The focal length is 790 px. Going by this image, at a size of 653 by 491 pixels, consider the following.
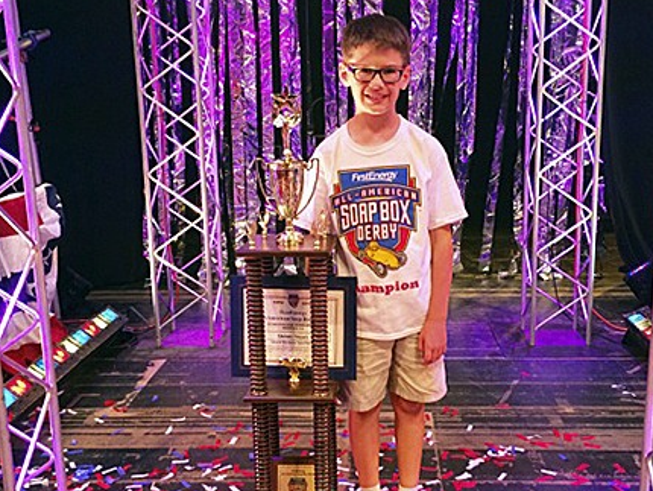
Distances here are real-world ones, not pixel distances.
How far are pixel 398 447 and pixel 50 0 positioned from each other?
405cm

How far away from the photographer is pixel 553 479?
2.71 metres

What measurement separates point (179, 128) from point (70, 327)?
67.2 inches

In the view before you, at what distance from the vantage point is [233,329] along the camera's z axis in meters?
2.08

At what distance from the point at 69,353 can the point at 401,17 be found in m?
3.03

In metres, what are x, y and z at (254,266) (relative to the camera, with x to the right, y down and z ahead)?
(-0.18, 0.06, 2.03)

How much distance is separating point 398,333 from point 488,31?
3635mm

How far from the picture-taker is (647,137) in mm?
5301

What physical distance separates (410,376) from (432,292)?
251 millimetres

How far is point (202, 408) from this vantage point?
344cm

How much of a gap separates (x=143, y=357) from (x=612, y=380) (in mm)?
2351

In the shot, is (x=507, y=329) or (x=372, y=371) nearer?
(x=372, y=371)

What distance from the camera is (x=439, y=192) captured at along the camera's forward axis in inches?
85.8

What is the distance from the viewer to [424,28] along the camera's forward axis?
518 centimetres

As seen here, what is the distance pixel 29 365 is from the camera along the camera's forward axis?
147 inches

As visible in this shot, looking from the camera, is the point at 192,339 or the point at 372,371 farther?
the point at 192,339

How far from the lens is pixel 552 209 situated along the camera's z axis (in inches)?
210

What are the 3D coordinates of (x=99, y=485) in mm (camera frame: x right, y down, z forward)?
(-799, 846, 2783)

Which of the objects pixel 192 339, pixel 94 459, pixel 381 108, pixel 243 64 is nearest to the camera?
pixel 381 108

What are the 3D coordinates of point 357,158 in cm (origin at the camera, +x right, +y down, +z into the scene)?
(8, -23, 213)

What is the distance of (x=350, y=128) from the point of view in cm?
217

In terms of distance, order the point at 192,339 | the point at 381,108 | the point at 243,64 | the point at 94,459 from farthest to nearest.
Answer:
the point at 243,64 → the point at 192,339 → the point at 94,459 → the point at 381,108

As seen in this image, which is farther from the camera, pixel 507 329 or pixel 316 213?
pixel 507 329
